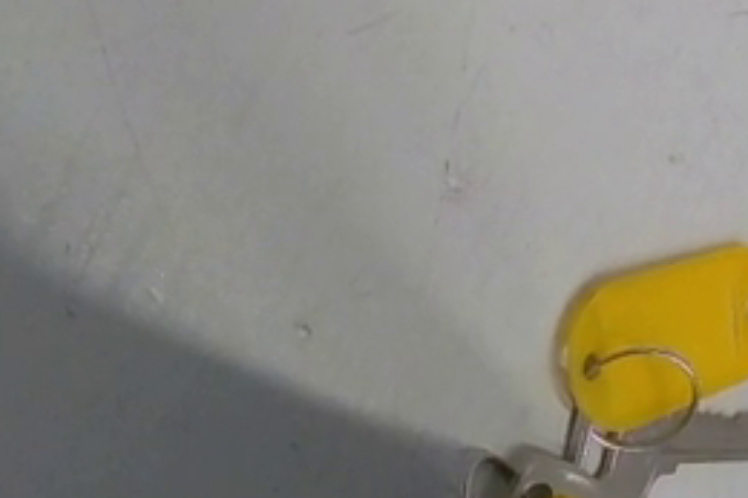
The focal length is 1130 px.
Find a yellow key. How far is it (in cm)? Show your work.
Pixel: (700, 309)
Edges: (654, 267), (689, 398)
Size in the image = √((689 - 654)² + (398 - 267)²) = 136 px
Real size ≈ 2.1 cm
Distance from the camera = focal length × real size / size in the image = 1130 × 2.1 / 136 = 17.4 cm
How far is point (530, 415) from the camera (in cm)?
15.6
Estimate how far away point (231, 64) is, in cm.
11.3
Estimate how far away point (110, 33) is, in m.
0.104
